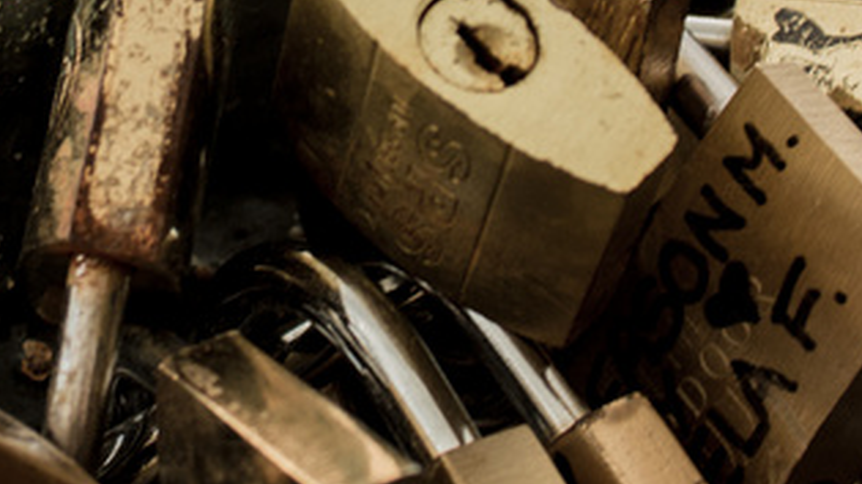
**Question:** What's the distance from my viewpoint to the padlock shackle at column 379, row 351?
a) 0.226 meters
b) 0.052 meters
c) 0.108 meters
d) 0.473 meters
**Answer:** a

